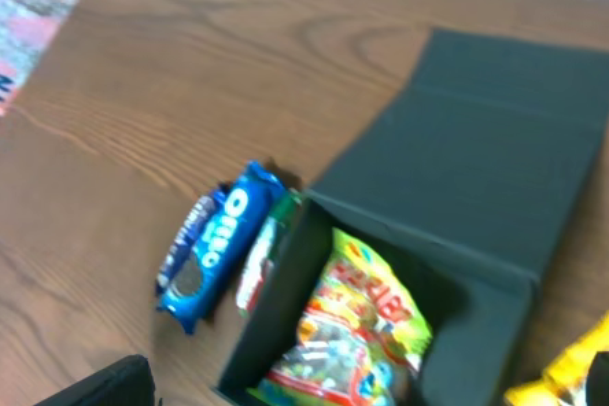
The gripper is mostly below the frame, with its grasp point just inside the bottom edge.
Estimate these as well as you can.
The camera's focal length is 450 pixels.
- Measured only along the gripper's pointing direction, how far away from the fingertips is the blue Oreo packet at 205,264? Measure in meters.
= 0.323
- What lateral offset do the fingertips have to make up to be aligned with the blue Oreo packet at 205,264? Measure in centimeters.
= left 16.4
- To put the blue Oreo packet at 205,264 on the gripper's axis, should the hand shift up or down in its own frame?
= down
